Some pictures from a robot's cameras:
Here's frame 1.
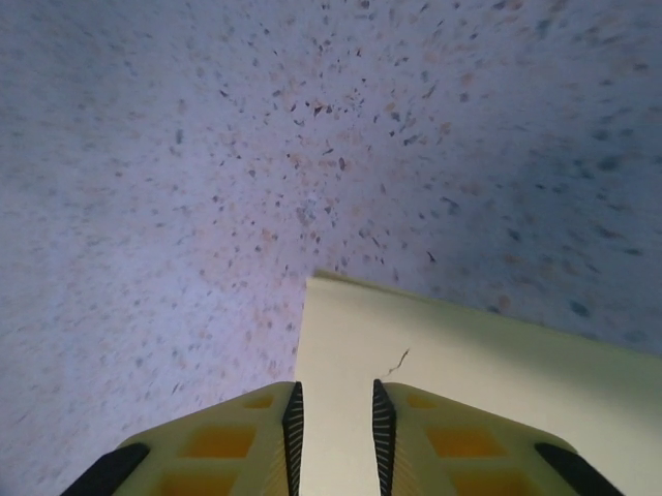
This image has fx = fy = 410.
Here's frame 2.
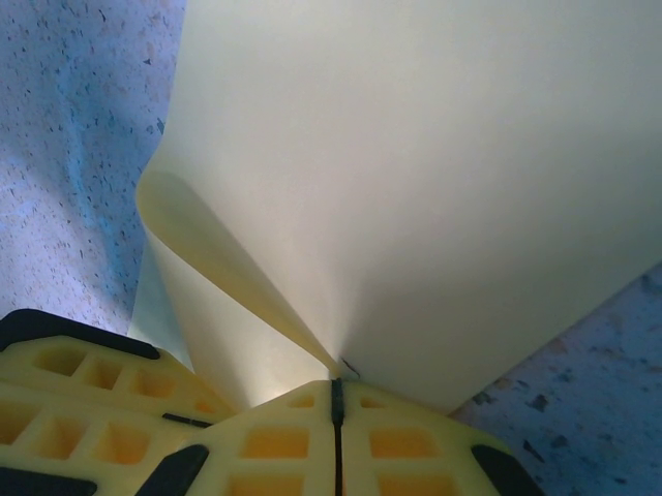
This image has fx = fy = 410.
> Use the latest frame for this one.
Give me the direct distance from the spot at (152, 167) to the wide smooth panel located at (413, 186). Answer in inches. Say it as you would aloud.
Three inches.
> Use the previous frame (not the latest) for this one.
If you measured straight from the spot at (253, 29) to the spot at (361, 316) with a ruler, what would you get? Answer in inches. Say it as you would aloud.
Four inches.
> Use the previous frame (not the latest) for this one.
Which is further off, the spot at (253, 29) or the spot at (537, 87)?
The spot at (253, 29).
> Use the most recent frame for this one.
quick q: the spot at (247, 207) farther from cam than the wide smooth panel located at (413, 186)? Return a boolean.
True
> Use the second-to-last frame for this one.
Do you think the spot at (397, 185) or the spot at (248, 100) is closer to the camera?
The spot at (397, 185).
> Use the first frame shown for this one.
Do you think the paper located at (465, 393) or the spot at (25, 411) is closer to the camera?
The paper located at (465, 393).
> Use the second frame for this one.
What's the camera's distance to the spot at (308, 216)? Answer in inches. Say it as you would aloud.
Three inches.
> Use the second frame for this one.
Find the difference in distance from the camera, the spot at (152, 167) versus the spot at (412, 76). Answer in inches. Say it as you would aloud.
Two inches.
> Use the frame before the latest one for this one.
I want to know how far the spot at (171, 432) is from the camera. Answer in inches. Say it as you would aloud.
Three inches.
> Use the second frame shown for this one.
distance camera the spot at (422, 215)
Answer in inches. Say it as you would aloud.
Three inches.
